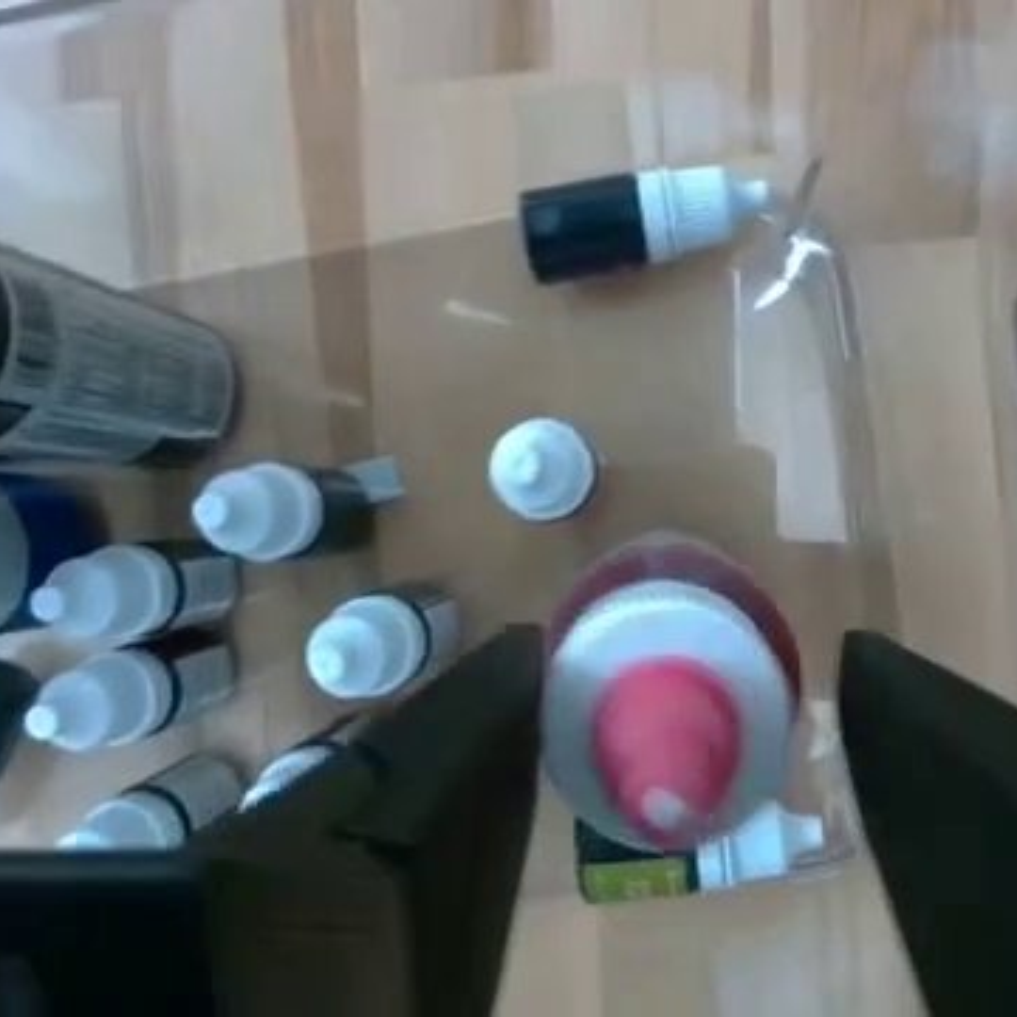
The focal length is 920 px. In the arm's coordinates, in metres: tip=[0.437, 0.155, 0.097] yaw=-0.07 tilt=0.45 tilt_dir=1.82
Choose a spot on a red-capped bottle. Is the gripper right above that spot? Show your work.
Red-capped bottle: pixel (670, 693)
Where the gripper would land: (710, 677)
Error right in the picture ≈ -0.003 m
Error up in the picture ≈ 0.000 m
Picture right, in the arm's axes = (cos(yaw), sin(yaw)) = (cos(-0.07), sin(-0.07)) = (0.998, -0.070)
Picture up, in the arm's axes = (-sin(yaw), cos(yaw)) = (0.070, 0.998)
Move = error right × picture right + error up × picture up = -0.003 × (0.998, -0.070) + 0.000 × (0.070, 0.998) = (-0.003, 0.000) m
Target = tip + move = (0.437, 0.155) + (-0.003, 0.000) = (0.434, 0.155) m
Length of the move = √((-0.003)² + 0.000²) = 0.003 m
Lined up (within 0.02 m)? 0.003 < 0.02, so yes
